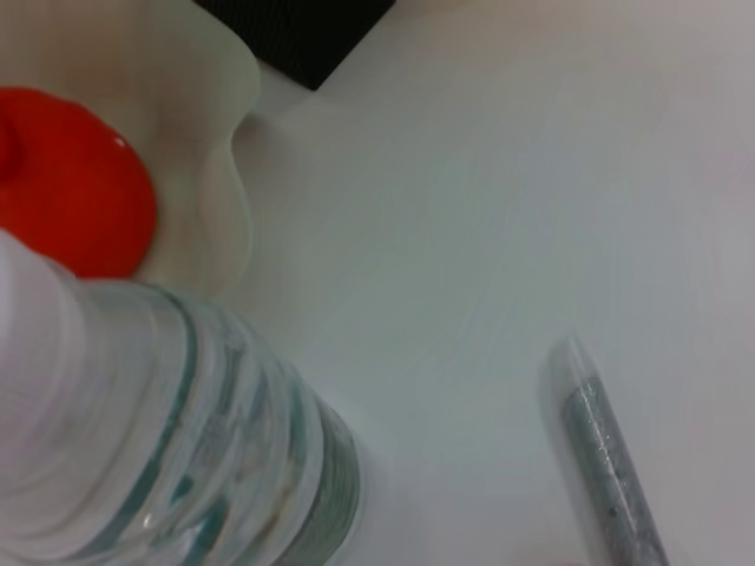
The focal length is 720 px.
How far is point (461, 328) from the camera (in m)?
0.25
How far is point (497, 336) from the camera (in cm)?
24.9
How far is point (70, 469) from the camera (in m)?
0.10
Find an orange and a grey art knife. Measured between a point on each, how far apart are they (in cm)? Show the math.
Orange: at (71, 182), depth: about 24.6 cm
Grey art knife: at (608, 461), depth: about 22.8 cm
Gap in the image plane: about 19.8 cm
Depth gap = 24.6 - 22.8 = 1.8 cm
Straight-line distance = sqrt(gap in the image plane^2 + depth gap^2) = sqrt(19.8^2 + 1.8^2) = 19.9 cm
